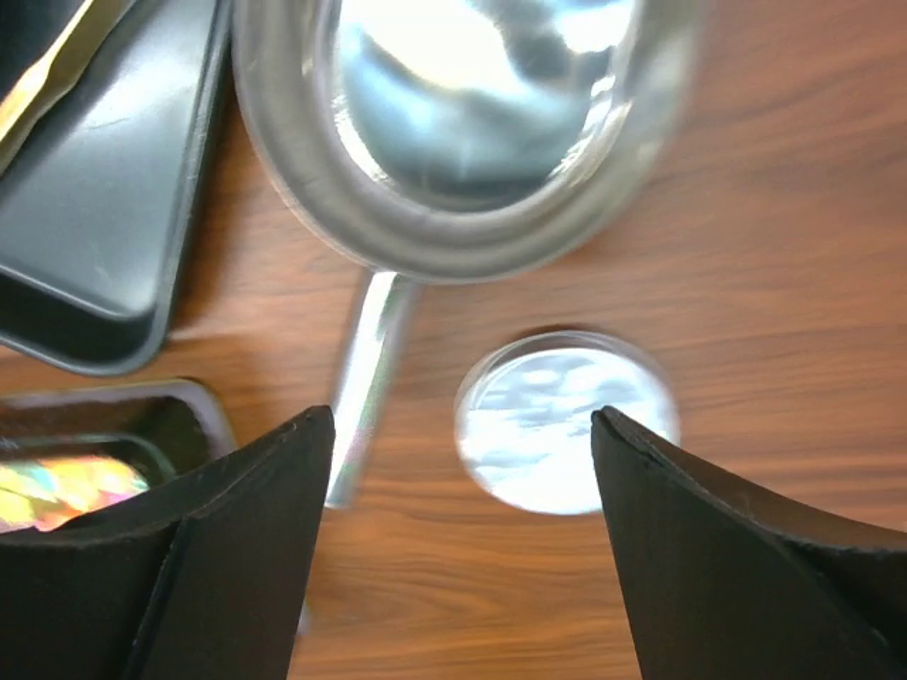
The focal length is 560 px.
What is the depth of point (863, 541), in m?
0.06
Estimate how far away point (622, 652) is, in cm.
30.7
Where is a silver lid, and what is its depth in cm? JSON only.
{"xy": [527, 400], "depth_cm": 22.3}
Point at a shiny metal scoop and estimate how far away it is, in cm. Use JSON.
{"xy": [455, 140], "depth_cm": 18.2}
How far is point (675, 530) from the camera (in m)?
0.09
